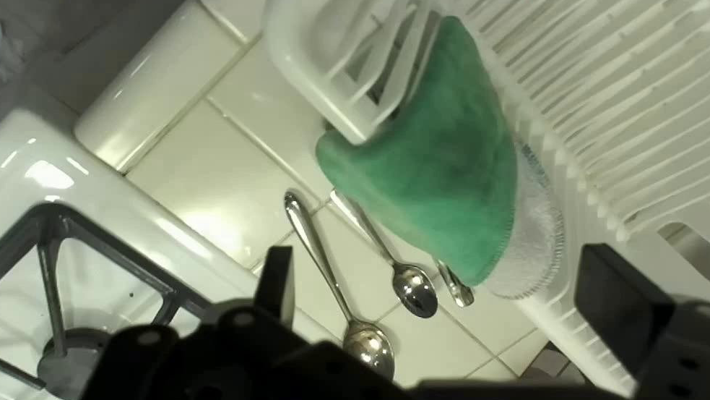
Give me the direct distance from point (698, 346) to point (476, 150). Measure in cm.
16.0 centimeters
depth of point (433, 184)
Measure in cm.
24.5 centimeters
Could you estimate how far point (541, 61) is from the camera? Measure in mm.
349 millimeters
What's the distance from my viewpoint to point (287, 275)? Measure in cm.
13.8 centimeters
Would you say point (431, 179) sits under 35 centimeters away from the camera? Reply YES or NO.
YES
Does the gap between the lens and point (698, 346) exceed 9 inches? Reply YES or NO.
NO
